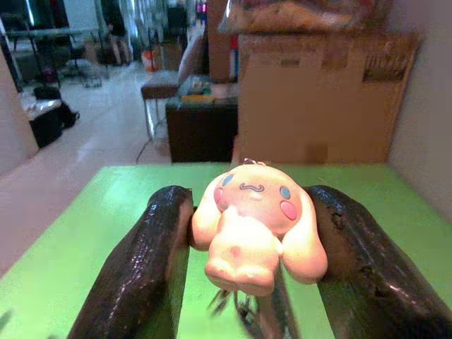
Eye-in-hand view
Operator: What does the cream plush keychain charm measure across, in cm? Return JSON.
Robot: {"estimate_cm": 3.8}
